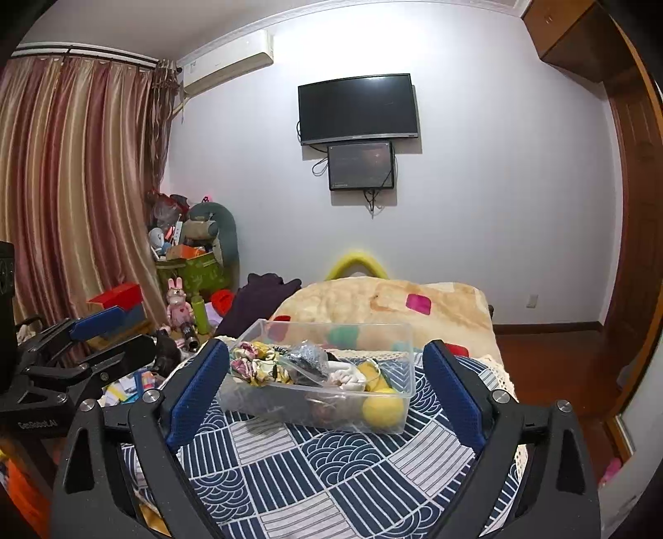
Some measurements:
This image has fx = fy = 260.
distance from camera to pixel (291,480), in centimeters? 20.5cm
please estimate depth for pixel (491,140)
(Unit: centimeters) 117.6cm
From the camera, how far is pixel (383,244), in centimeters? 159.8cm
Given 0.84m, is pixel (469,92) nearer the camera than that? No
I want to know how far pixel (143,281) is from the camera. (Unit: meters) 1.556m
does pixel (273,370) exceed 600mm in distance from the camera No
